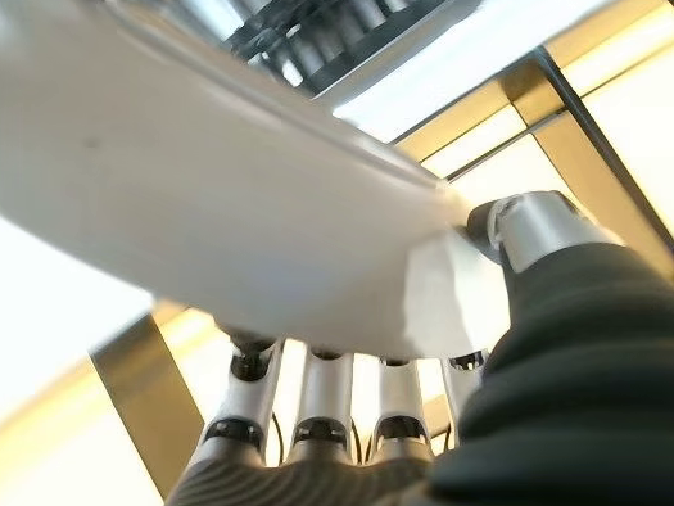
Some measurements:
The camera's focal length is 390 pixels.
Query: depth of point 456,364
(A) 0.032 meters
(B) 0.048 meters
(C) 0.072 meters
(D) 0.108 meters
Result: (D) 0.108 meters
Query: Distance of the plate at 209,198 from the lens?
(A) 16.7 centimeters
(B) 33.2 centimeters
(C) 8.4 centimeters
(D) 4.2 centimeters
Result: (C) 8.4 centimeters
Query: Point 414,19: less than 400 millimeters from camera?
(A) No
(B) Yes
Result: (B) Yes
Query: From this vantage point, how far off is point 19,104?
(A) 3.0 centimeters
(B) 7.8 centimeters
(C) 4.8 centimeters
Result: (B) 7.8 centimeters
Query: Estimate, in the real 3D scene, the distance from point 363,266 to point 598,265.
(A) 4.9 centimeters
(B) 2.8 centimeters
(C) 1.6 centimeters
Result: (A) 4.9 centimeters
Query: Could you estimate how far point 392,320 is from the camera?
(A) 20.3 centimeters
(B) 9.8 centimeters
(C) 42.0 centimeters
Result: (B) 9.8 centimeters
